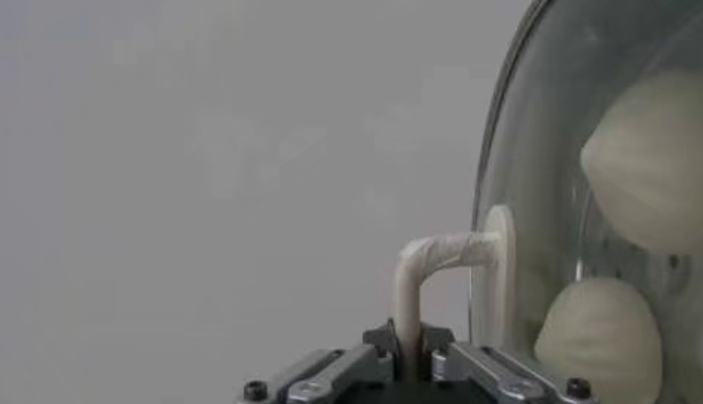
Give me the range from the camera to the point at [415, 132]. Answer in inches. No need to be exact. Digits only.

21

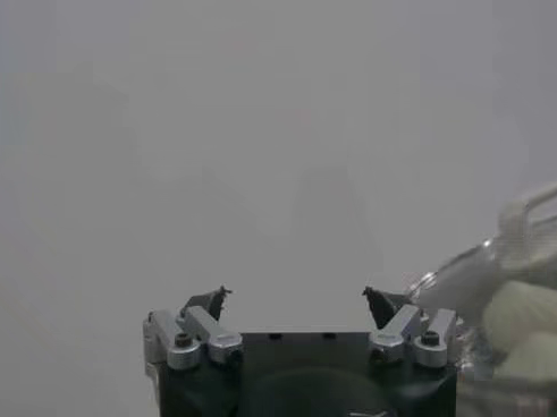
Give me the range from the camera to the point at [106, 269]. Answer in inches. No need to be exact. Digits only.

18

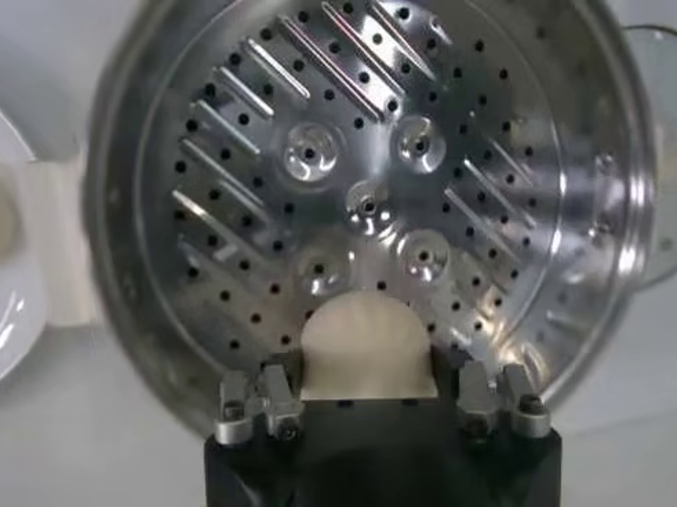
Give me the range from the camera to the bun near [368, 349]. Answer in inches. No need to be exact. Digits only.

9

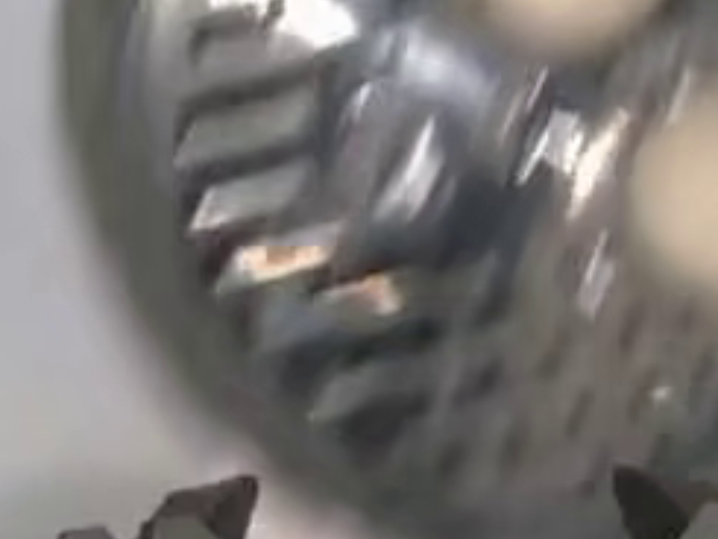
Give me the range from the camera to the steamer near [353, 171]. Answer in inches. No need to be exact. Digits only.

13

